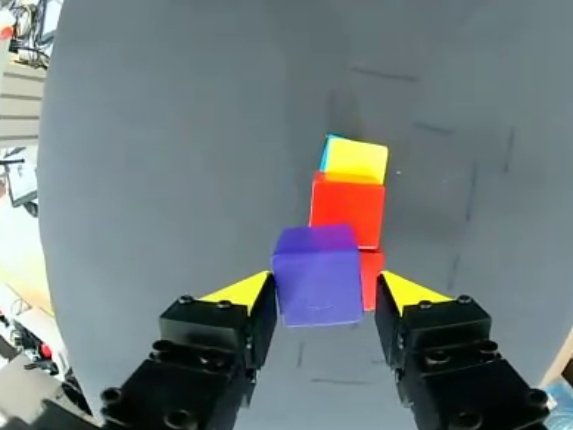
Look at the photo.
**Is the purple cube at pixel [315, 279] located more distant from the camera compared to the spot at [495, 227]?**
no

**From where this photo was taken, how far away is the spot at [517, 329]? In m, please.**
0.260 meters

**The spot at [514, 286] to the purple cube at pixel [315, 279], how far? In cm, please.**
26.7 centimeters

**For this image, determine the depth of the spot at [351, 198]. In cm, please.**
12.8 centimeters

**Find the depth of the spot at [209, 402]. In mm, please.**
56 millimeters

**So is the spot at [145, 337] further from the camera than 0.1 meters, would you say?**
yes

